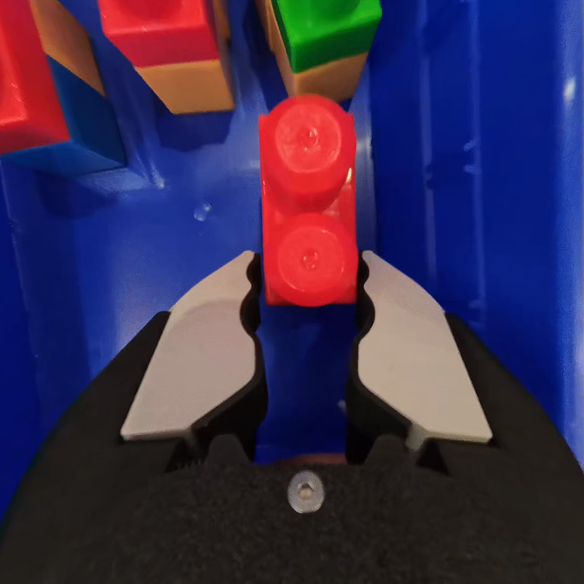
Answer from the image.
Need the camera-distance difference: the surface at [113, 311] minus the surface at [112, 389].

Close to 3.7 inches.

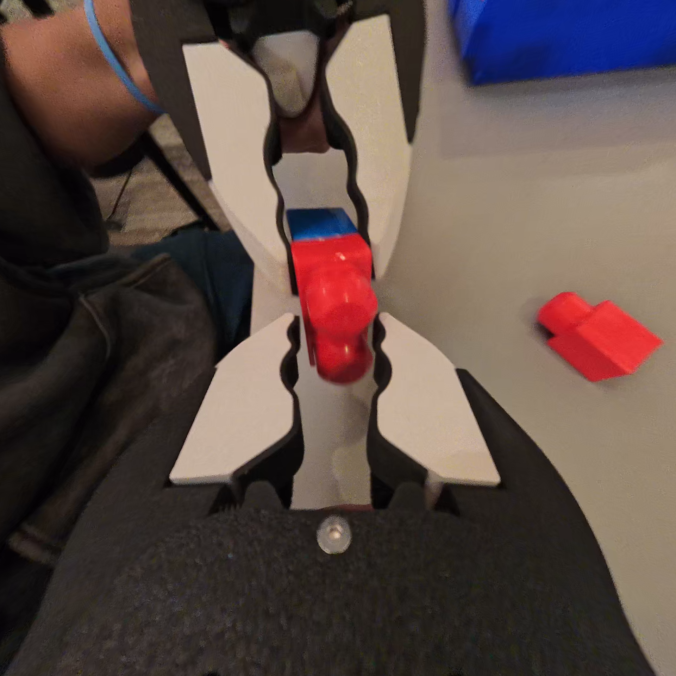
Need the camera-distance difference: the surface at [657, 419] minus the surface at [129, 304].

Close to -5.9 inches.

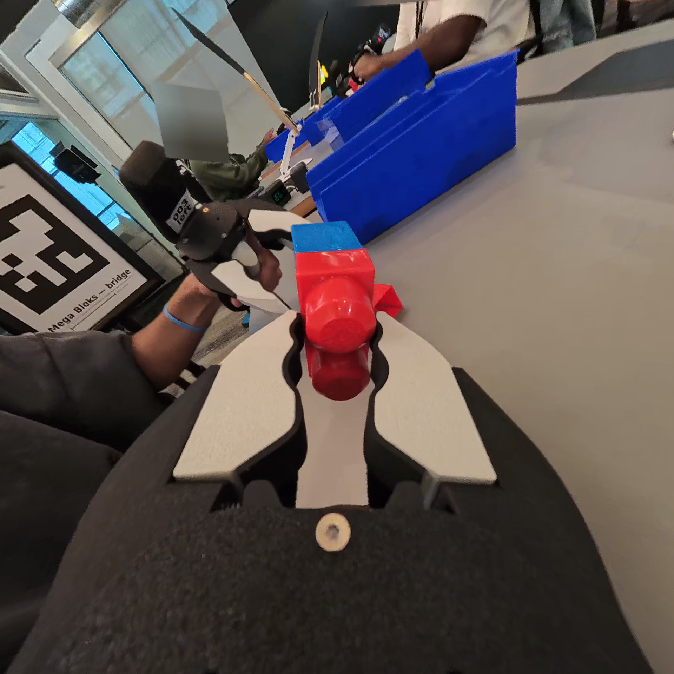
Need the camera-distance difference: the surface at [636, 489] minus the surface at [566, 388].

Close to -1.6 inches.

